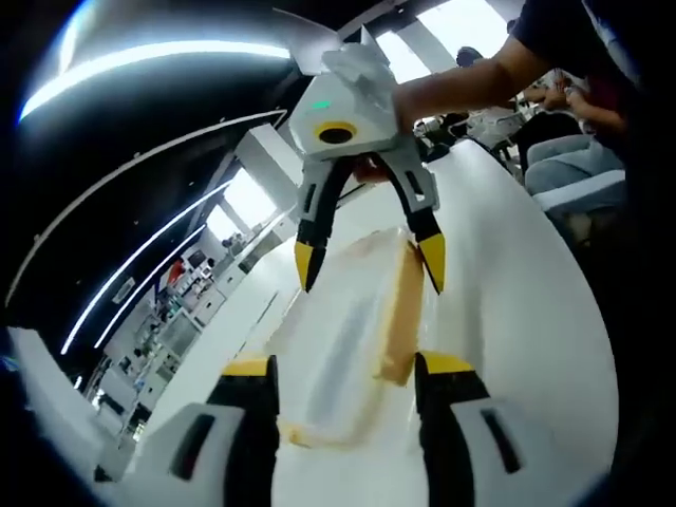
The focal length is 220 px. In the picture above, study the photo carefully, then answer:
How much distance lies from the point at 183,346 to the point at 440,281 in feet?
7.64

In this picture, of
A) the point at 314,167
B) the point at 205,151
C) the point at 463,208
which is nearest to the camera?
the point at 314,167

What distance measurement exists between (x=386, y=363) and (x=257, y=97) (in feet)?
14.61

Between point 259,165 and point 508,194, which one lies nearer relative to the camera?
point 508,194

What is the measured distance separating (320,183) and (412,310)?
5.18 inches

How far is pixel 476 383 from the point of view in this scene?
0.07m

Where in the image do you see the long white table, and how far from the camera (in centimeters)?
(518, 317), 13.3 centimeters

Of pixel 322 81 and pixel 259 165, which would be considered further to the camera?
pixel 259 165

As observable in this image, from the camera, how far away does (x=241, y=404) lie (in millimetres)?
61

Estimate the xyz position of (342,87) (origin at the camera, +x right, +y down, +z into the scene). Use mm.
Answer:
(0, -106, 114)

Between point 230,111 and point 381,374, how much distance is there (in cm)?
417.6

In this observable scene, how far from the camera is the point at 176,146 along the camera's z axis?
2.40m

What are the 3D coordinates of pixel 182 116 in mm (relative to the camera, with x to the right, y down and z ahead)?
(-2151, -1822, 1974)

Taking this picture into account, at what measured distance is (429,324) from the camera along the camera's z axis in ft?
0.65

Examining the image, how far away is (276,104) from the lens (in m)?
3.86

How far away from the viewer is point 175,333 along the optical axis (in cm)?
158.4

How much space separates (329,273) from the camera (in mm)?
244

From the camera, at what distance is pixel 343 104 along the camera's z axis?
0.386 ft
